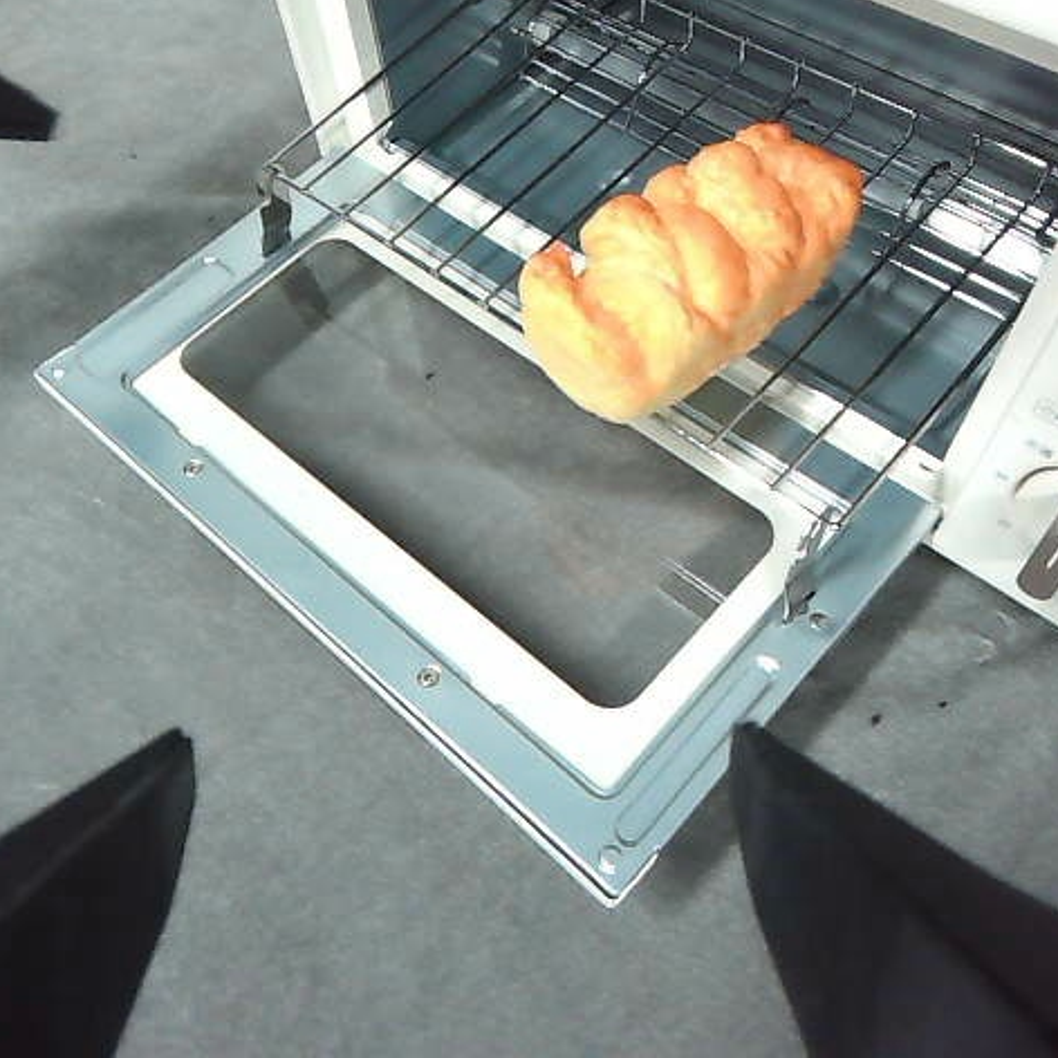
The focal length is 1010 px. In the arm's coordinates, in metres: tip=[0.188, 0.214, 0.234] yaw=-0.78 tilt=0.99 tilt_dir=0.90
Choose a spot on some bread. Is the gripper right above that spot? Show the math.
Bread: pixel (698, 261)
Spot straight below the gripper: (570, 1033)
Gap right in the picture ≈ 0.053 m
Gap up in the picture ≈ 0.178 m
Picture right, in the arm's axes = (cos(yaw), sin(yaw)) = (cos(-0.78), sin(-0.78)) = (0.711, -0.703)
Picture up, in the arm's axes = (-sin(yaw), cos(yaw)) = (0.703, 0.711)
Move = gap right · picture right + gap up · picture up = 0.053 · (0.711, -0.703) + 0.178 · (0.703, 0.711) = (0.163, 0.089) m
Target = tip + move = (0.188, 0.214) + (0.163, 0.089) = (0.351, 0.303) m
Distance to move = √(0.163² + 0.089²) = 0.186 m
Lined up (within 0.02 m)? 0.186 ≥ 0.02, so no
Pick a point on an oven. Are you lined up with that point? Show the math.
Oven: pixel (572, 592)
Spot straight below the gripper: (570, 1033)
Gap right in the picture ≈ 0.009 m
Gap up in the picture ≈ 0.143 m
Picture right, in the arm's axes = (cos(yaw), sin(yaw)) = (cos(-0.78), sin(-0.78)) = (0.711, -0.703)
Picture up, in the arm's axes = (-sin(yaw), cos(yaw)) = (0.703, 0.711)
Move = gap right · picture right + gap up · picture up = 0.009 · (0.711, -0.703) + 0.143 · (0.703, 0.711) = (0.107, 0.095) m
Target = tip + move = (0.188, 0.214) + (0.107, 0.095) = (0.295, 0.309) m
Distance to move = √(0.107² + 0.095²) = 0.143 m
Lined up (within 0.02 m)? 0.143 ≥ 0.02, so no
